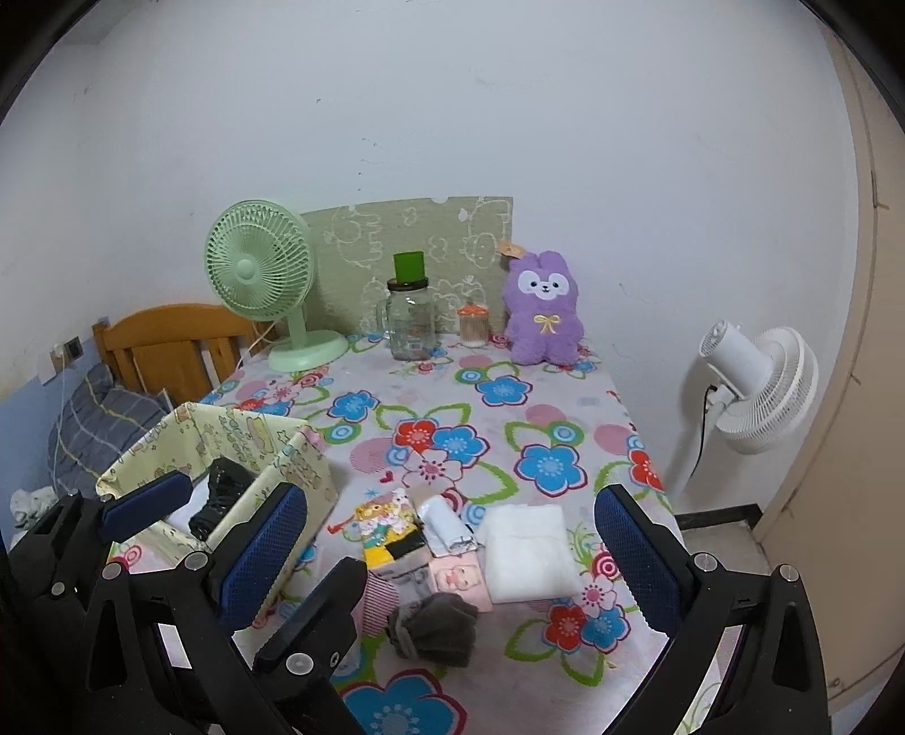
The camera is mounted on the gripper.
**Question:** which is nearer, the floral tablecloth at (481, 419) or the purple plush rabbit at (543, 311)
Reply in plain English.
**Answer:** Comparing how far the floral tablecloth at (481, 419) and the purple plush rabbit at (543, 311) are from the camera, the nearer is the floral tablecloth.

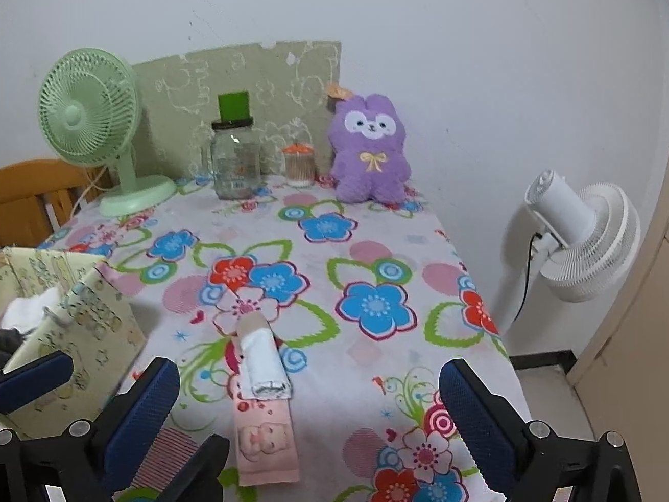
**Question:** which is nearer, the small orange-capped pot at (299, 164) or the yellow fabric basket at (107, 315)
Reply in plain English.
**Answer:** Comparing how far the small orange-capped pot at (299, 164) and the yellow fabric basket at (107, 315) are from the camera, the nearer is the yellow fabric basket.

